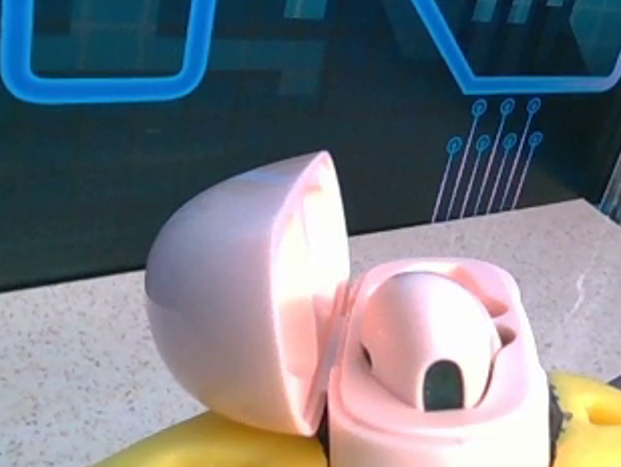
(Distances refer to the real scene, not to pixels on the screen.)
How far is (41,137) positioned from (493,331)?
510 millimetres

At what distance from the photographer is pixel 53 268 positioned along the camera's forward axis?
602mm

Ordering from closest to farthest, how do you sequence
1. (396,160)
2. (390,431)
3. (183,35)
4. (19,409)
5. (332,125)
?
1. (390,431)
2. (19,409)
3. (183,35)
4. (332,125)
5. (396,160)

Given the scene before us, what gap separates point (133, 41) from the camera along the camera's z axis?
532mm

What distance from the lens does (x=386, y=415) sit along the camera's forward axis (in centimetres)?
6.6

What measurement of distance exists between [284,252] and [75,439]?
459 mm

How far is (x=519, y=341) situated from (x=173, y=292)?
0.109 ft

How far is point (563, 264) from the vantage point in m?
0.751

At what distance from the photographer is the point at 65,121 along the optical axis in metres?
0.542

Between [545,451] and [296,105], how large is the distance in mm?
567

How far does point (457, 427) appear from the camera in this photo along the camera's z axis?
63mm

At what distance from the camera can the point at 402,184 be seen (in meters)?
0.728

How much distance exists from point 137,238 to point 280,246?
568 millimetres

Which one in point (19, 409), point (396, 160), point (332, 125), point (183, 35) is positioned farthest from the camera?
point (396, 160)

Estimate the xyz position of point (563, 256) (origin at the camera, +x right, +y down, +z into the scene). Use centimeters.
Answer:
(25.3, 2.4, 76.7)

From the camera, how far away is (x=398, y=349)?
68 mm

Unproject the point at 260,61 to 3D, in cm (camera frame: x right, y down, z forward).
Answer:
(-3.7, -12.8, 58.4)

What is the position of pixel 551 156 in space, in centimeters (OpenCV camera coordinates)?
(25.9, -8.2, 81.4)

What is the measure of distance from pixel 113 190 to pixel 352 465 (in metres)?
0.544

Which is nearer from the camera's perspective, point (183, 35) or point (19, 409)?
point (19, 409)

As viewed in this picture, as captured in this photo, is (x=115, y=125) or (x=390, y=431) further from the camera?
(x=115, y=125)

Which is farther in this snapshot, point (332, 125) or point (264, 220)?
point (332, 125)

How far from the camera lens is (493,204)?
810 millimetres
